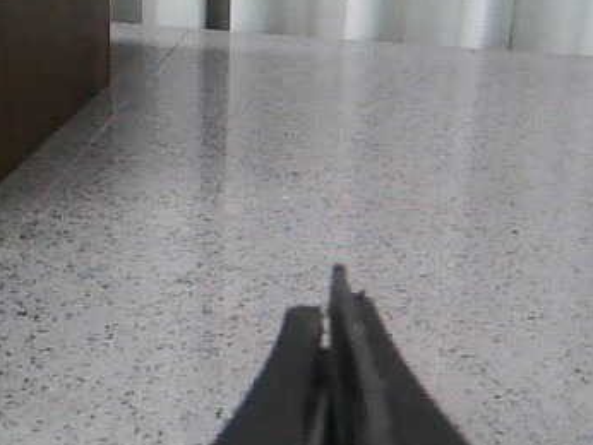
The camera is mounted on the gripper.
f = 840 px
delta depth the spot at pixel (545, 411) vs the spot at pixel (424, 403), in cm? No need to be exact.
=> It's 21 centimetres deeper.
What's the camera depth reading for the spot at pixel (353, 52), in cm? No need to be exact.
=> Around 75 centimetres.
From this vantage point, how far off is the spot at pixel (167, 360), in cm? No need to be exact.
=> Roughly 31 centimetres.
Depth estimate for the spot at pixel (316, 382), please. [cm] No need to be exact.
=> It's roughly 9 centimetres from the lens.
